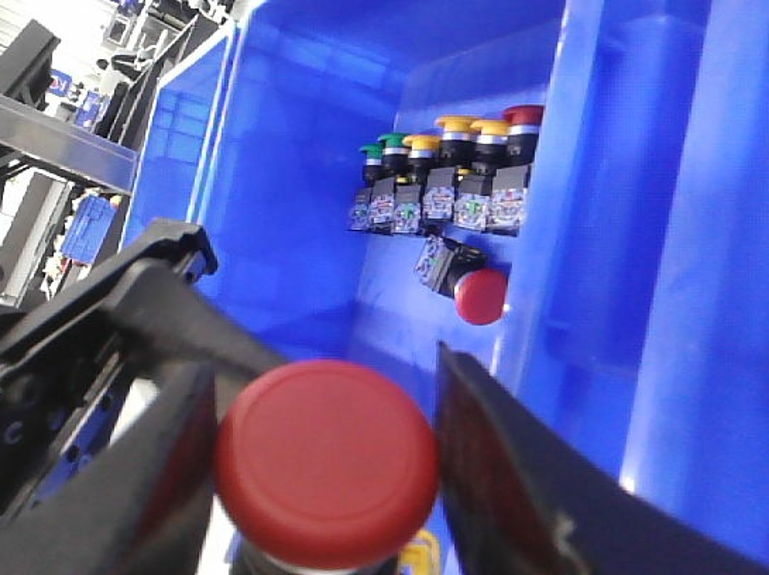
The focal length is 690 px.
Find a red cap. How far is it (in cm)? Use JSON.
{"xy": [325, 455], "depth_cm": 10.2}
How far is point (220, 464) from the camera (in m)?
0.103
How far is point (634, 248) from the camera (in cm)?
20.2
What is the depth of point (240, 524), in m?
0.098
